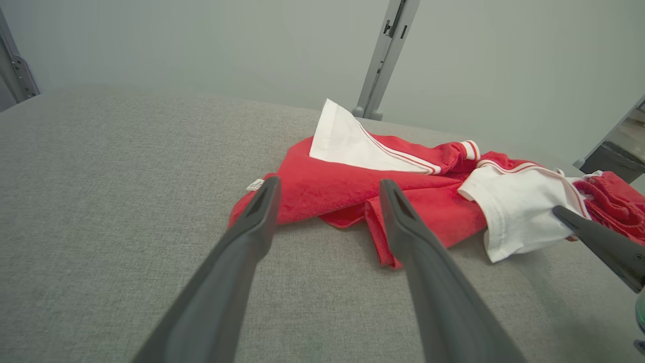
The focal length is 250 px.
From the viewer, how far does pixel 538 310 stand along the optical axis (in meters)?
0.215

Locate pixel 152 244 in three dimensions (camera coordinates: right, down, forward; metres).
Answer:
(-0.129, 0.054, 0.183)

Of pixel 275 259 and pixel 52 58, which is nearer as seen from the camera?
pixel 275 259

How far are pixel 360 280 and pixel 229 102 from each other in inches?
12.79

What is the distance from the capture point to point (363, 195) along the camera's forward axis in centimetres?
21.5

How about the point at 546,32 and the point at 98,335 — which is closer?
the point at 98,335

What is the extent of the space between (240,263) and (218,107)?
13.64 inches

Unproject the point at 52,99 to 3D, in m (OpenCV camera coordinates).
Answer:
(-0.358, -0.098, 0.304)

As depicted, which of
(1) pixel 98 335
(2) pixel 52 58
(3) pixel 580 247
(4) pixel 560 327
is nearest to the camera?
(1) pixel 98 335

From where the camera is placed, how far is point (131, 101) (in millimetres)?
327

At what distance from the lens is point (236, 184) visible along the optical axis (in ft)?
0.800

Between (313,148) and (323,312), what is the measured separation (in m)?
0.141

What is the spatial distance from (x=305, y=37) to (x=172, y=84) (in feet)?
1.353

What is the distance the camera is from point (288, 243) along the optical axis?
0.208 meters

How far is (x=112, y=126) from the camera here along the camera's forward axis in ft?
0.905

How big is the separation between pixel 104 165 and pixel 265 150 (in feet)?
0.520

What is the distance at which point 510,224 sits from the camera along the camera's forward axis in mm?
220

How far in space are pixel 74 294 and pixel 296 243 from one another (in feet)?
0.498

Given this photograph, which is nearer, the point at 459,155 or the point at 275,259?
the point at 275,259

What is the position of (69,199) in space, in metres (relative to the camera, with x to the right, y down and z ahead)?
(-0.211, 0.022, 0.195)

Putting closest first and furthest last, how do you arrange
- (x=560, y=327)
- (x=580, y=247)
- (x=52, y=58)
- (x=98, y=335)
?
(x=98, y=335), (x=560, y=327), (x=580, y=247), (x=52, y=58)

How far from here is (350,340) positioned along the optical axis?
0.550ft

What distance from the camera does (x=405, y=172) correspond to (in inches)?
9.92
